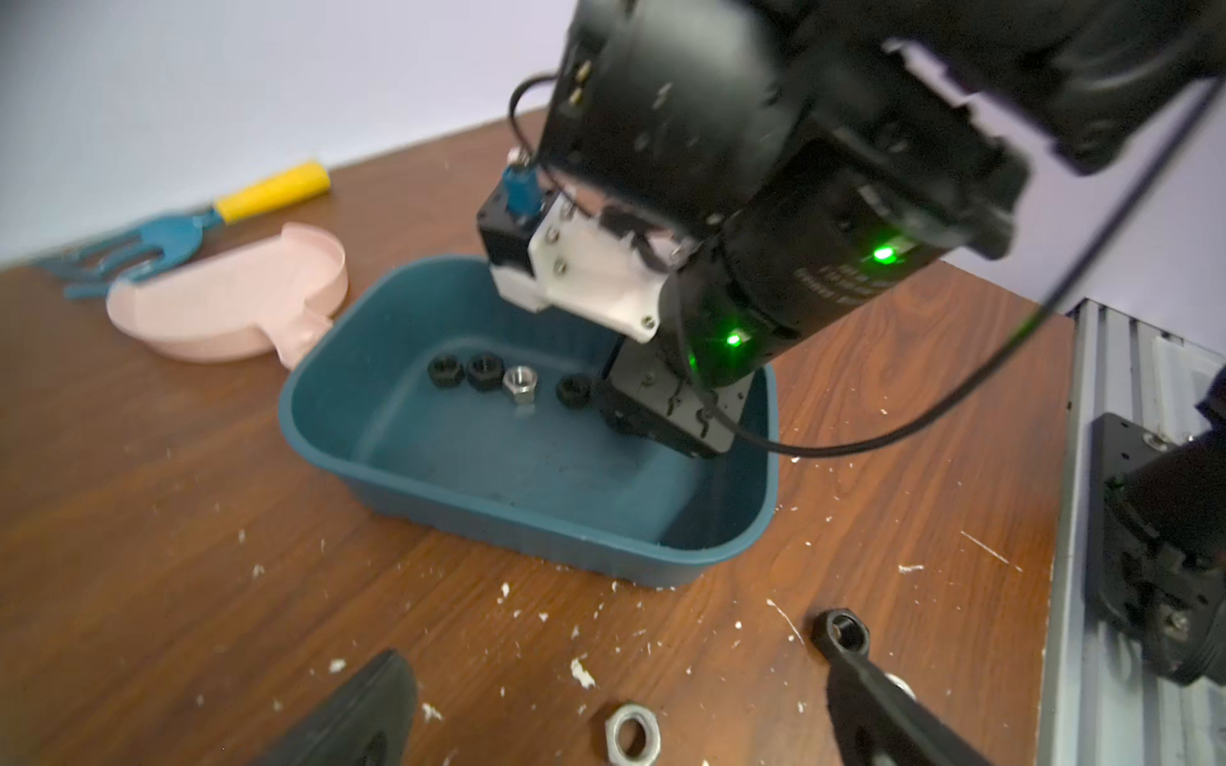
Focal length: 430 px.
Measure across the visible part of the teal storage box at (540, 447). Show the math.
True size ≈ 23.6 cm
Opposite edges: (330, 330), (733, 555)
Apparent size = √((733 - 330)² + (555 - 330)²) = 462 px
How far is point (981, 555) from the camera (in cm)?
27.5
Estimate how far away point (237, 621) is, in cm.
20.5
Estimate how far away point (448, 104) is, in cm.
56.1
